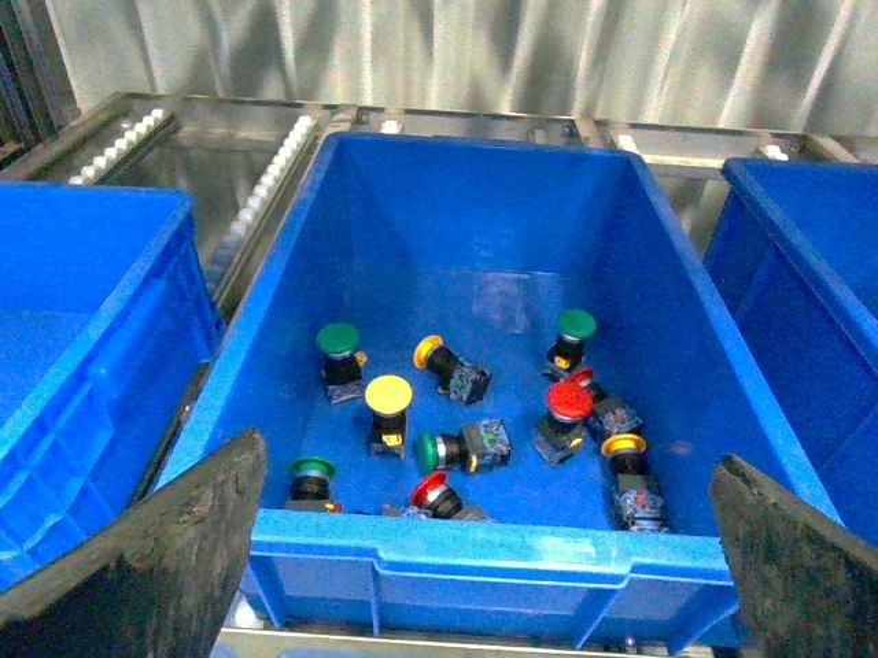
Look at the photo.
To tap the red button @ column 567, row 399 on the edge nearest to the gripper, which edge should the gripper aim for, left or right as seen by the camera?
Left

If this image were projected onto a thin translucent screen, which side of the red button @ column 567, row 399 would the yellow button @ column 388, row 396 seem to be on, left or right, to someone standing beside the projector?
Left

